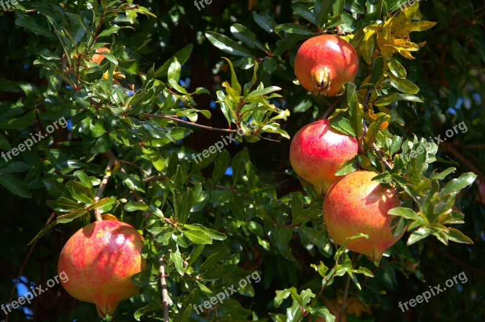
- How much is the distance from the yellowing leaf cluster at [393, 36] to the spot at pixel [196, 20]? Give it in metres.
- 0.503 meters
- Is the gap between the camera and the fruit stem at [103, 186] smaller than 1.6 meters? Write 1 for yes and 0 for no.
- 1
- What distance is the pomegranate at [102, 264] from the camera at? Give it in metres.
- 0.931 meters
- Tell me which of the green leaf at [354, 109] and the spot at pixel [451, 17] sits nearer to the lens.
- the green leaf at [354, 109]
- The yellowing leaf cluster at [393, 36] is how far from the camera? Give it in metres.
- 0.968 meters
